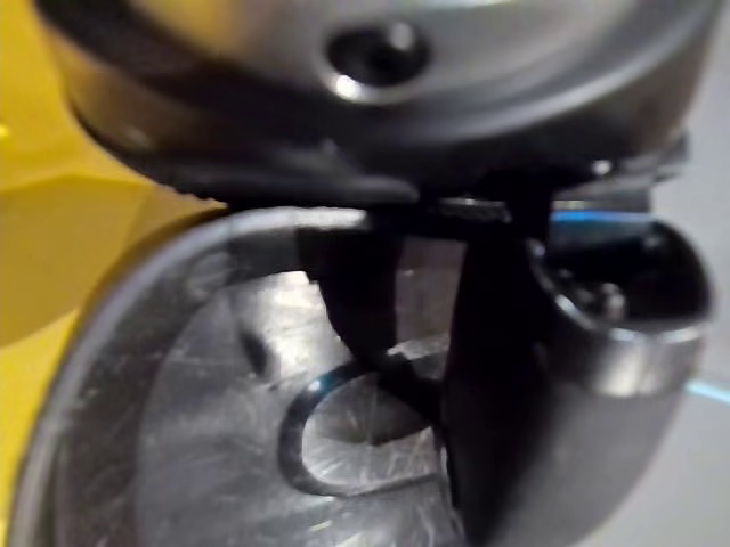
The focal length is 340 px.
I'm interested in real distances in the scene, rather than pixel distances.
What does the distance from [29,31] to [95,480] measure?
14.2cm

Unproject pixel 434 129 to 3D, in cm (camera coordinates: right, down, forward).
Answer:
(0.8, -2.4, 4.9)

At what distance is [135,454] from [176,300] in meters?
0.03

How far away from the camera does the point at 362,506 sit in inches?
3.55

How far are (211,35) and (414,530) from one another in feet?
0.41

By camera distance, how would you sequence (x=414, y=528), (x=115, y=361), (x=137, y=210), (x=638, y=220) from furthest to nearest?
(x=137, y=210), (x=414, y=528), (x=115, y=361), (x=638, y=220)

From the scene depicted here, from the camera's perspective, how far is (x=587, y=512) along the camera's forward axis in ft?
0.17

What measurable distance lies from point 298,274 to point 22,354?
10.5cm

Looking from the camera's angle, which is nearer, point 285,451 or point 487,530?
point 487,530

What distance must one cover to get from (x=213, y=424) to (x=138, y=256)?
0.04 meters

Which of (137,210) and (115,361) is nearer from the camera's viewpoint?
(115,361)

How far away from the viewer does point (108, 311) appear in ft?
0.20

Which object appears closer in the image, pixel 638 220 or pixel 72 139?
pixel 638 220

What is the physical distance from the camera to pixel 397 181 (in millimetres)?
50

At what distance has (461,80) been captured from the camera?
0.05 metres

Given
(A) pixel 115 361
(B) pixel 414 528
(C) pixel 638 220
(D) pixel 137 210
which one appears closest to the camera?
(C) pixel 638 220

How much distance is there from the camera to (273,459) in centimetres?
7.9

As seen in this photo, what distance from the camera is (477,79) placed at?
1.92 inches

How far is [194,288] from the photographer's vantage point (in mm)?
63

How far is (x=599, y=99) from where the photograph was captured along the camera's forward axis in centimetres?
4.5

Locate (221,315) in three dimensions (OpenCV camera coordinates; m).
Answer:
(-0.032, 0.004, 0.068)

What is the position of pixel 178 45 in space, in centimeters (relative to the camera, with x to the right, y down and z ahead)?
(-2.3, -2.9, 3.9)

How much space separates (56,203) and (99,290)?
0.224ft
